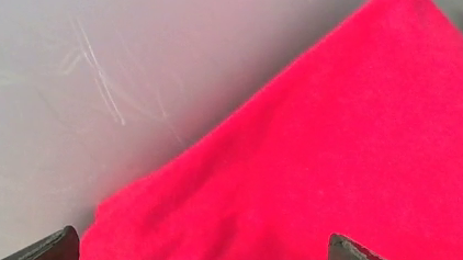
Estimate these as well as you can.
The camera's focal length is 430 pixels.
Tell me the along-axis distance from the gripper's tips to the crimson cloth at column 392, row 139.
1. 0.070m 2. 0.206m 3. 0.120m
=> 1
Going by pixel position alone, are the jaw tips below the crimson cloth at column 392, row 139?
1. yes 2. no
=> 1
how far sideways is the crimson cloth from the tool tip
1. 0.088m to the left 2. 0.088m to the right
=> 2
